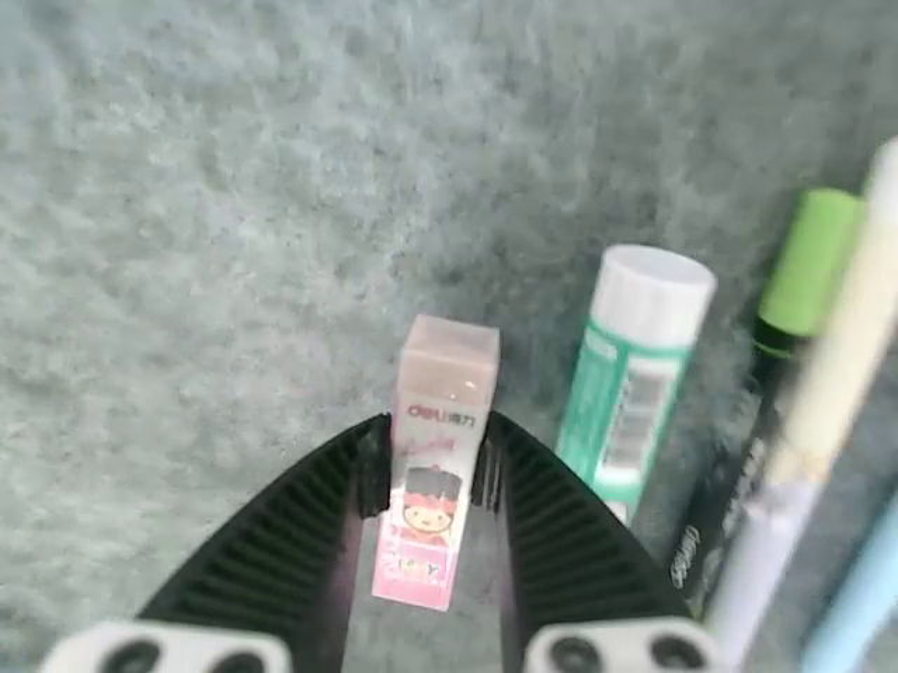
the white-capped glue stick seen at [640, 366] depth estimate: 0.12 metres
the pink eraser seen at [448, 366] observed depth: 0.11 metres
